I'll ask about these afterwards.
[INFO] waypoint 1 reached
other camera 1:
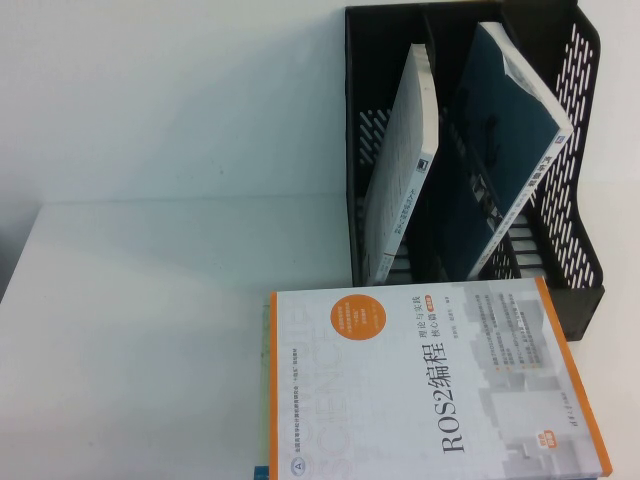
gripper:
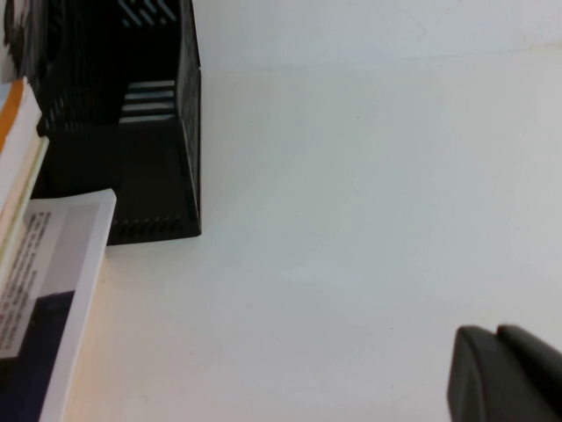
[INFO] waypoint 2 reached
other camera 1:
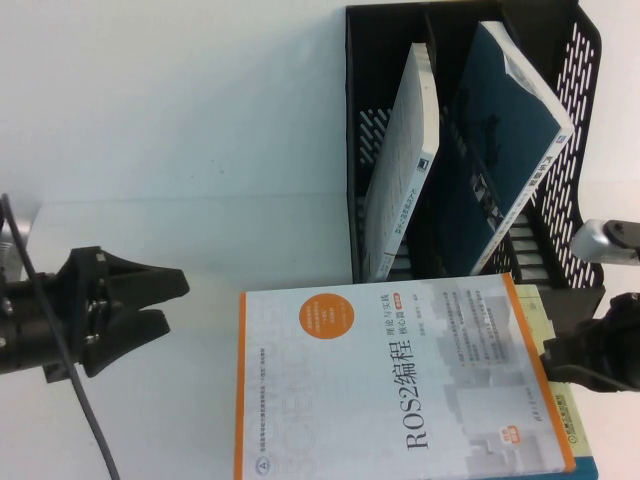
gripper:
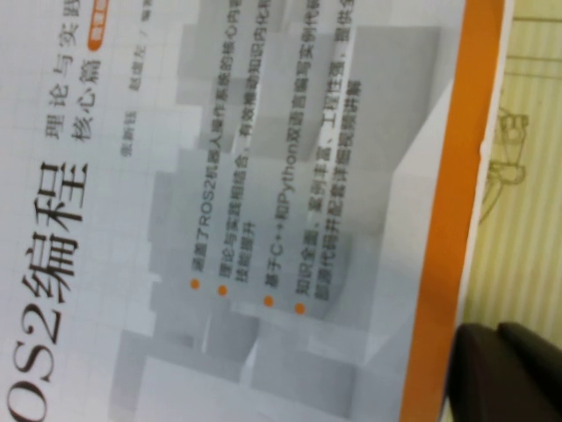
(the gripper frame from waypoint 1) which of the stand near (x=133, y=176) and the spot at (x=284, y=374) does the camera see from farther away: the stand near (x=133, y=176)
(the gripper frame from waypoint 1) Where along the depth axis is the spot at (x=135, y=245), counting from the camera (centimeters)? 37.0 cm
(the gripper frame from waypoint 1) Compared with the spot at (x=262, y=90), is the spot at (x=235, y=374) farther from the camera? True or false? false
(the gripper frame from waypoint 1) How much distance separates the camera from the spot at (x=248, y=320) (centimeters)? 31.8 cm
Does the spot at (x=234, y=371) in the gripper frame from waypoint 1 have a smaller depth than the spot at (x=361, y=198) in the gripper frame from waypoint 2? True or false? false
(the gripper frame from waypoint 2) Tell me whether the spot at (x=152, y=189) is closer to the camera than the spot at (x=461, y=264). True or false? false
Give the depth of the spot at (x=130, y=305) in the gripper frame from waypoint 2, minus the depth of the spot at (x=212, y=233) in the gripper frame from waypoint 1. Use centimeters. -23.2 cm
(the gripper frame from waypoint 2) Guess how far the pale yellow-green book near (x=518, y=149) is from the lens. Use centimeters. 13.1 cm
